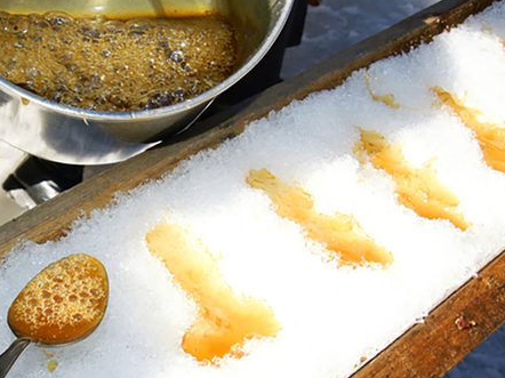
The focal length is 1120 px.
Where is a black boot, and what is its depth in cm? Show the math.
Location: (40, 181)
Endpoints: (3, 189), (82, 170)
Apparent size = sqrt((82 - 3)**2 + (189 - 170)**2) = 81 px
Physical size ~ 10.0 cm
Depth = focal length * physical size / apparent size = 1120 * 10.0 / 81 = 138.3 cm
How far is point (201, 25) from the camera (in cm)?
96.1
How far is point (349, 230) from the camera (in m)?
0.888
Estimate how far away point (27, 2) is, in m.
0.942
